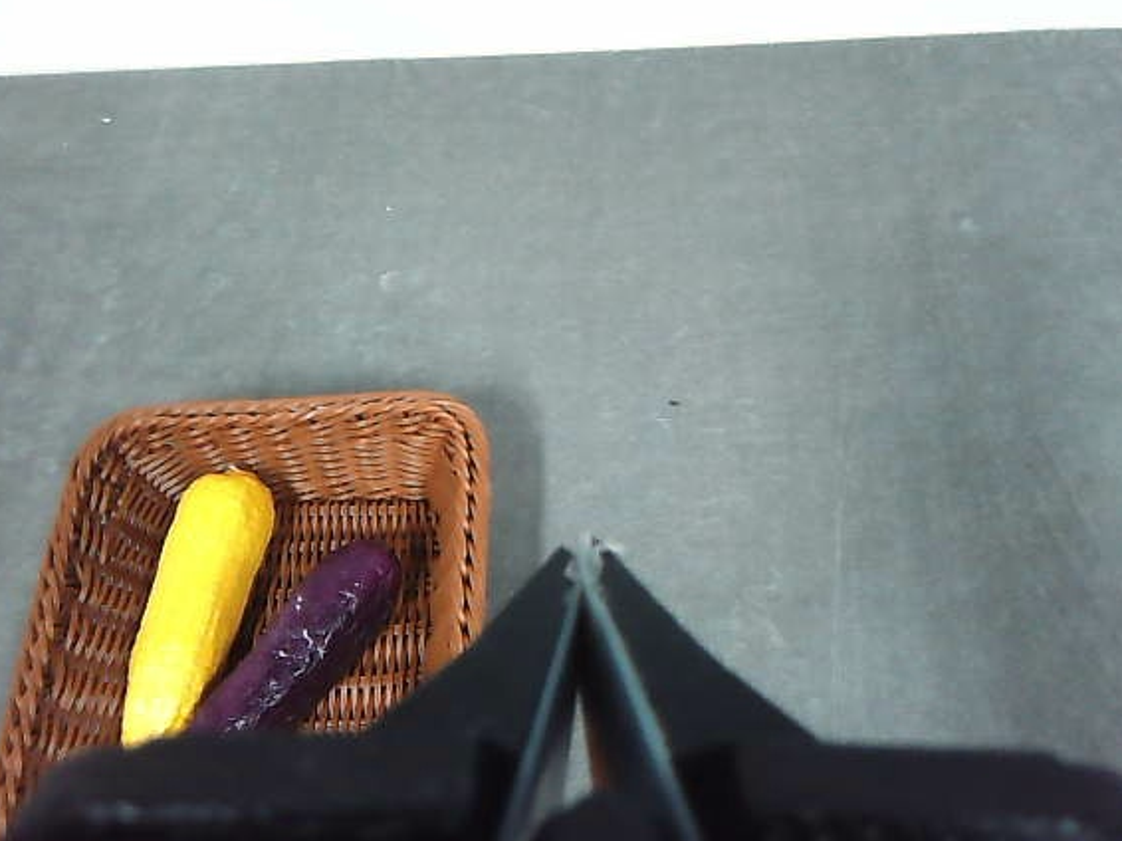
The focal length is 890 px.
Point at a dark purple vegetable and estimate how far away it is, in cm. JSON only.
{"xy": [310, 637], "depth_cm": 38.4}
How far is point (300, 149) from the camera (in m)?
0.59
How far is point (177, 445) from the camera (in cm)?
43.1
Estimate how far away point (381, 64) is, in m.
0.63
